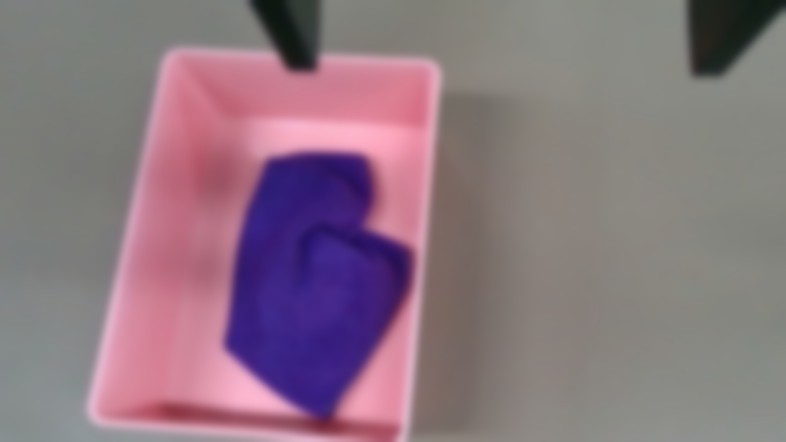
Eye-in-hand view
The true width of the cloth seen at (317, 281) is 6.3 in.
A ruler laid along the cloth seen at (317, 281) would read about 9.4 in.
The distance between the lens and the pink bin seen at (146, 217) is 20.8 in.
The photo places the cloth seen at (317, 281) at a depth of 22.1 in.
